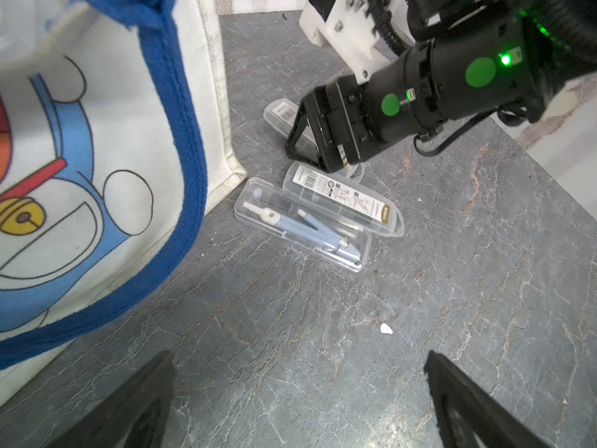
1. What's the z-distance of pixel 550,342 from the camera?
(1) 0.126 metres
(2) 0.268 metres
(3) 0.571 metres
2
2. What's the z-distance of pixel 171,56 from the camera?
(1) 0.087 metres
(2) 0.052 metres
1
3. What's the z-distance of pixel 273,305 from the camera?
(1) 0.124 metres
(2) 0.373 metres
(3) 0.647 metres
(4) 0.215 metres
4
4. What's the z-distance of pixel 68,75 from the camera?
(1) 0.209 metres
(2) 0.123 metres
2
5. What's the z-distance of pixel 400,413 from the camera?
(1) 0.204 metres
(2) 0.432 metres
(3) 0.097 metres
1
6. What's the z-distance of pixel 582,285 from the camera?
(1) 0.633 metres
(2) 1.266 metres
(3) 2.532 metres
(4) 0.317 metres
4
7. If I'm looking through this camera, how far away is pixel 283,410?
(1) 0.186 metres
(2) 0.369 metres
1
8. Can you estimate how far pixel 68,75 is from pixel 582,285?
(1) 0.533 metres
(2) 1.016 metres
(3) 0.279 metres
1
